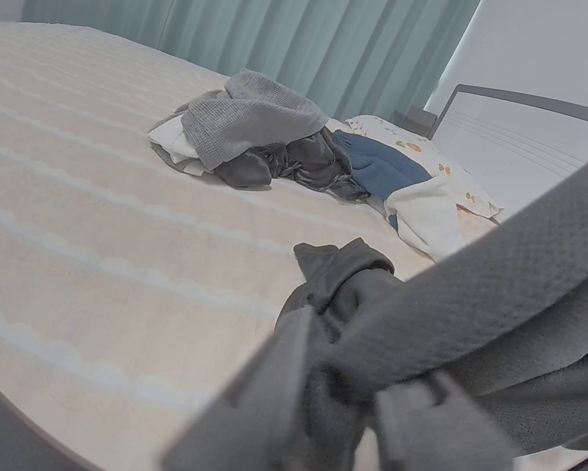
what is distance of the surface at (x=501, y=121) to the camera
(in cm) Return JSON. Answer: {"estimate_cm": 65.3}
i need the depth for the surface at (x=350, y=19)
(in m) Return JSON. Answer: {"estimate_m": 1.064}
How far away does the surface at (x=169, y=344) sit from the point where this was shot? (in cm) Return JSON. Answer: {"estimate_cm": 15.4}
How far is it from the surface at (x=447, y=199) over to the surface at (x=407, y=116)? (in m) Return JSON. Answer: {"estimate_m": 1.236}
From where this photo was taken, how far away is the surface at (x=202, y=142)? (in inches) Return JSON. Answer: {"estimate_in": 10.8}
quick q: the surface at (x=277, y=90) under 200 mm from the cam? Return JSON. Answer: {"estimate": false}
